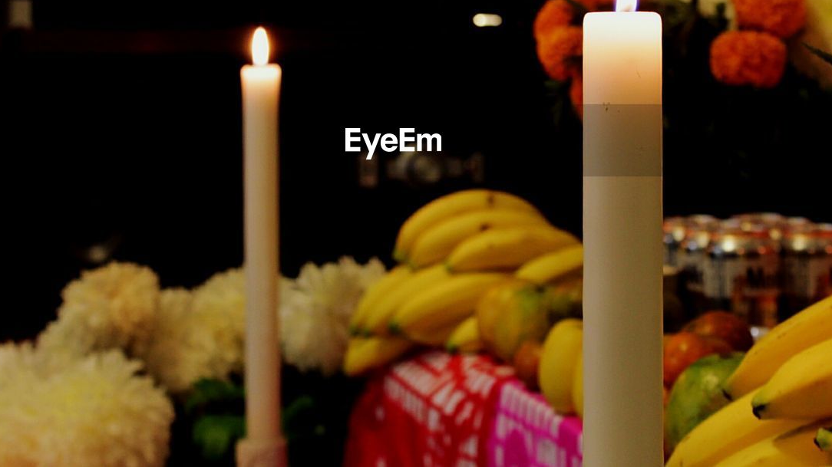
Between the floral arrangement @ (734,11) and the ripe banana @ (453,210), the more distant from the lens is the ripe banana.
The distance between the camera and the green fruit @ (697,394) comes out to 1.1 metres.
